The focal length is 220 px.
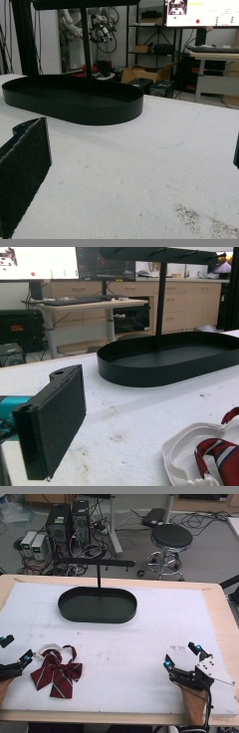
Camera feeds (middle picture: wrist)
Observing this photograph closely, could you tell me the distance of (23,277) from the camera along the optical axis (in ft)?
5.077

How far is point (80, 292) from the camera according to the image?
2.523 meters

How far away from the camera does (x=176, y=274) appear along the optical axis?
3.300m

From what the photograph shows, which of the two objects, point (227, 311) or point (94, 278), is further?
point (94, 278)

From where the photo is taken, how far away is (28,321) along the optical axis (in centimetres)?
263.7

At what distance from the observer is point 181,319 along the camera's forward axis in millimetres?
3413

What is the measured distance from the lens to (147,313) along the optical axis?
10.292 feet

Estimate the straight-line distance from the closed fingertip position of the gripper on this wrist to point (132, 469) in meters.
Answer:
0.095

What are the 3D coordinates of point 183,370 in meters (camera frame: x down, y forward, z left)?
(0.007, 0.311, -0.095)

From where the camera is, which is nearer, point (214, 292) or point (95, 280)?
point (95, 280)

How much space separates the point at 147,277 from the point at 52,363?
2.857m

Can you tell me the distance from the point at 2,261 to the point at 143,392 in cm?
154.9

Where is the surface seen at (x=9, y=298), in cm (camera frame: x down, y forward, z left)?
(-81.0, 275.4, 128.7)

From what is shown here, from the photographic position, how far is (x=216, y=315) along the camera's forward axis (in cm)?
374.5

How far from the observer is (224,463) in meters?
0.147

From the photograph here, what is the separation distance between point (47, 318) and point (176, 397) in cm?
166.4

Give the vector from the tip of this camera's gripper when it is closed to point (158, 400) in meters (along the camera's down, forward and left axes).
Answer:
(0.035, 0.154, -0.024)

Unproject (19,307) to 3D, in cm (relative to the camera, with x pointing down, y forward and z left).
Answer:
(-72.4, 282.1, 120.5)

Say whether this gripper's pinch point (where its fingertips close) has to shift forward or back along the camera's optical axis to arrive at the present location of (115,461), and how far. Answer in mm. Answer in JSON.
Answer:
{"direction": "forward", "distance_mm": 68}

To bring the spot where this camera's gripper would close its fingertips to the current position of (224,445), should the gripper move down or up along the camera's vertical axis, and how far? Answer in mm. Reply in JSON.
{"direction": "down", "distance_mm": 60}

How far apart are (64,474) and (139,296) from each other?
2.988 m

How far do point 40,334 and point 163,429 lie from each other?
2.735 metres

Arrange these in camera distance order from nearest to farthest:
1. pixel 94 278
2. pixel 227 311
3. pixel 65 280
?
pixel 227 311
pixel 65 280
pixel 94 278

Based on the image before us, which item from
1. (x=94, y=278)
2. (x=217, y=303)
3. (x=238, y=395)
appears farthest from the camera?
(x=217, y=303)

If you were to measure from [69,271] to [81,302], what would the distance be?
0.345 m

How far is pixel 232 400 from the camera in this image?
0.830ft

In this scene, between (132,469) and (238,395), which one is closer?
(132,469)
